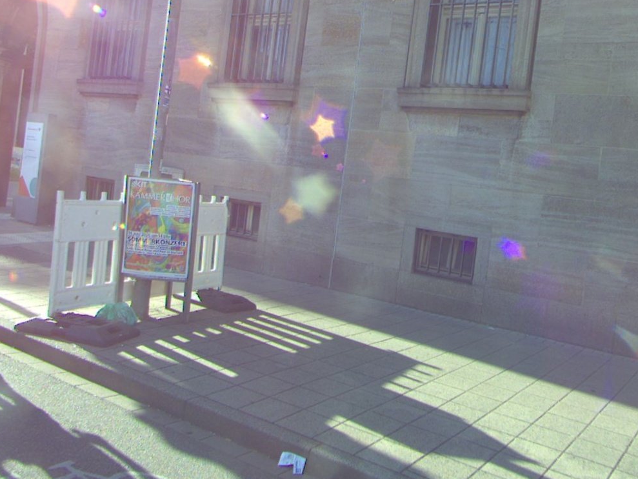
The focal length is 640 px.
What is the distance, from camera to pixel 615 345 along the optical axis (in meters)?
6.26

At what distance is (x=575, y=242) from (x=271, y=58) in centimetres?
524

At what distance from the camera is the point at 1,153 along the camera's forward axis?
1528 centimetres

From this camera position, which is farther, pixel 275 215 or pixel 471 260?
pixel 275 215

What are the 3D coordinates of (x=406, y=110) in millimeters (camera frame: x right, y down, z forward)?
(1091, -1531, 7740)

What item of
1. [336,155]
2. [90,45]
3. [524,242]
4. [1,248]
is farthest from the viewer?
[90,45]

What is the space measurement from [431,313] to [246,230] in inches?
132

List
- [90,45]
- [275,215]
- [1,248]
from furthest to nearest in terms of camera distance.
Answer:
[90,45] > [1,248] > [275,215]

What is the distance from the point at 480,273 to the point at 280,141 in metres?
3.46

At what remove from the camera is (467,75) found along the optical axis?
7592mm

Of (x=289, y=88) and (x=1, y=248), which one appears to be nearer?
(x=289, y=88)

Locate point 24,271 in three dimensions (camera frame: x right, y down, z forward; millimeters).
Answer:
(-3560, 355, 8266)

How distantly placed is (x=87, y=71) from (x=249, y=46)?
3549 millimetres

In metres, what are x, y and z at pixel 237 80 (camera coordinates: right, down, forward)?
(-1.23, -2.35, 9.81)

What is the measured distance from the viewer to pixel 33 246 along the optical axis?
33.1ft

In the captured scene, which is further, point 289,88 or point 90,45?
point 90,45

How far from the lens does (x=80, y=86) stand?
38.3 feet

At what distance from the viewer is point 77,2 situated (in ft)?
39.3

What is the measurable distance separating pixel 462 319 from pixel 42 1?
10.2m

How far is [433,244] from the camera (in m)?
7.77

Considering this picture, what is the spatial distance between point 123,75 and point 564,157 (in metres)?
7.75

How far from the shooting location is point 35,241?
34.6ft

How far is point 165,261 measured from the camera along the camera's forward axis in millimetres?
6000
